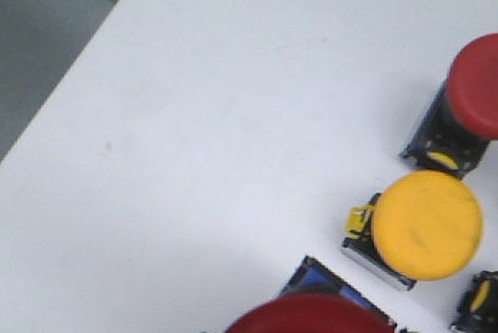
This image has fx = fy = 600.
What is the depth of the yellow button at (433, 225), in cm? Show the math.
Physical size ≈ 3.7 cm
Edges: (373, 225), (481, 225)
Size in pixels = 481 - 373 = 108 px
Distance = focal length × physical size / size in pixels = 600 × 3.7 / 108 = 20.6 cm
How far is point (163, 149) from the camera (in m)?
0.28
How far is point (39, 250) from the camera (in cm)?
26.7
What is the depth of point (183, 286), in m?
0.27
